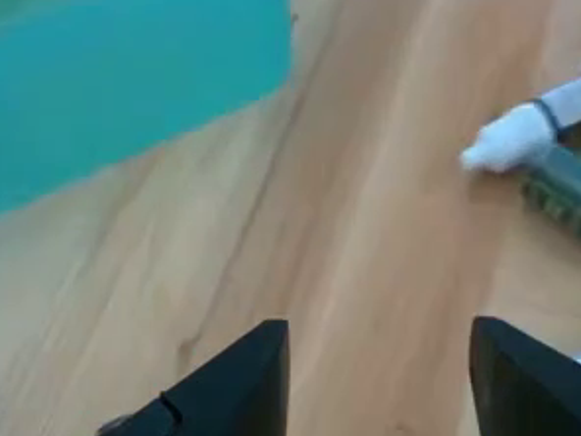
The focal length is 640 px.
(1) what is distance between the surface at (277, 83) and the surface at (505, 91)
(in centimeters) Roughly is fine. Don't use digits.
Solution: eight centimetres
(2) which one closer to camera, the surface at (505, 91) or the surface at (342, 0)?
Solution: the surface at (505, 91)
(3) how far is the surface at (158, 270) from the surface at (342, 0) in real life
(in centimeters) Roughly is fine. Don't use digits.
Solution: thirteen centimetres
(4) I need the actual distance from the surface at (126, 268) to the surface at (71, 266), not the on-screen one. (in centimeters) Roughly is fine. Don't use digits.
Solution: two centimetres
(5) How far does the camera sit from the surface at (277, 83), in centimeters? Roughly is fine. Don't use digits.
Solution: twenty-three centimetres
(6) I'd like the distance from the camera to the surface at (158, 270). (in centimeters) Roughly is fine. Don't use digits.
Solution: twenty centimetres
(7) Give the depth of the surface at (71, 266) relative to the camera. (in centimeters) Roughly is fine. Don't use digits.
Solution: twenty-one centimetres
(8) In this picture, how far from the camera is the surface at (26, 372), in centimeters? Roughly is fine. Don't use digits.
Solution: nineteen centimetres
